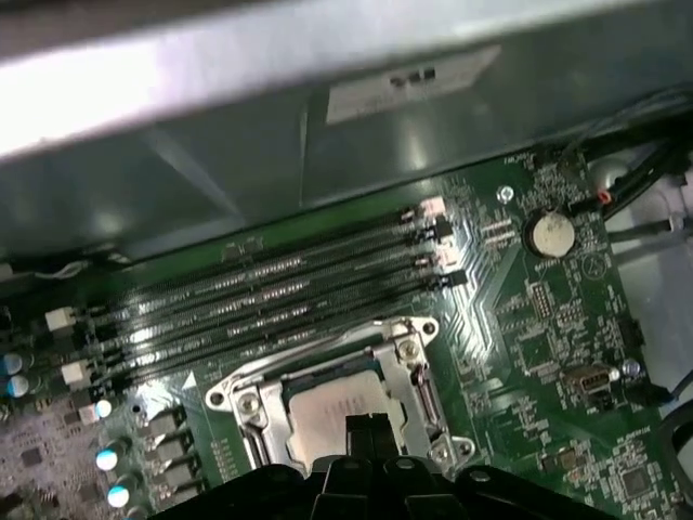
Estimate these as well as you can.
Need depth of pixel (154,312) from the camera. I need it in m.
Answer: It's 0.17 m away.
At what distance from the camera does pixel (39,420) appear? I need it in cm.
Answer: The camera is 17 cm from pixel (39,420).
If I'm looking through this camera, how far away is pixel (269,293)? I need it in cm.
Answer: The camera is 18 cm from pixel (269,293).
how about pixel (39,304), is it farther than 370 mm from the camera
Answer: no
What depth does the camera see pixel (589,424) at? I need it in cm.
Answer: Somewhere near 20 cm.
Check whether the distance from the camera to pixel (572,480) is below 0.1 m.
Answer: no
